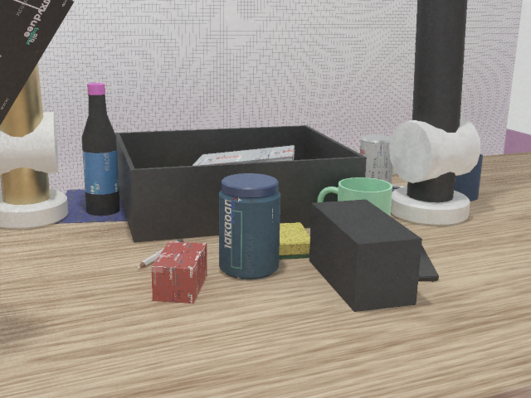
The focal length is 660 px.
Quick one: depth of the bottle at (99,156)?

115.4 cm.

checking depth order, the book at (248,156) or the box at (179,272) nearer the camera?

The box.

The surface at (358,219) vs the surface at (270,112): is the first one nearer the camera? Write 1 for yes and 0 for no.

1

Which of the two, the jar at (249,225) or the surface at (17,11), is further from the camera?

The jar at (249,225).

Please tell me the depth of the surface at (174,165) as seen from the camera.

134.6 cm.

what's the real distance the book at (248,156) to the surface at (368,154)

23.9 cm.

